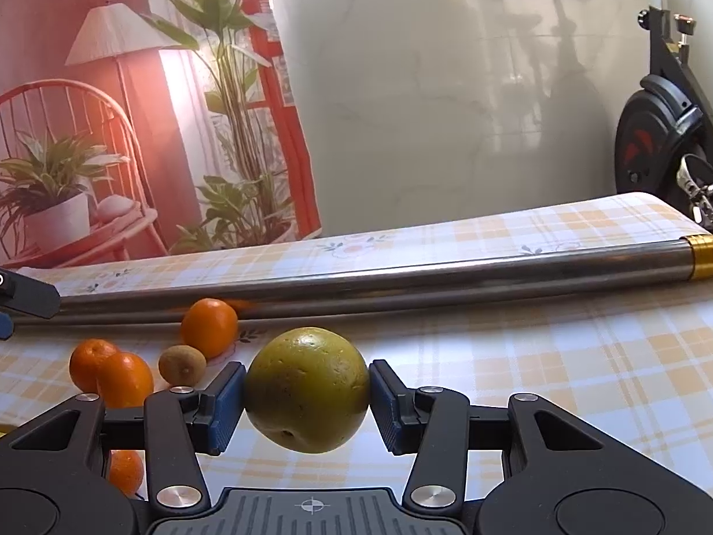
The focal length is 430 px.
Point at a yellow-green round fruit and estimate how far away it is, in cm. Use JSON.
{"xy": [305, 385], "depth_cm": 11.7}
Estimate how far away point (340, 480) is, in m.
0.17
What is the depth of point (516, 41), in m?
1.05
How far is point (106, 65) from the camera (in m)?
0.75
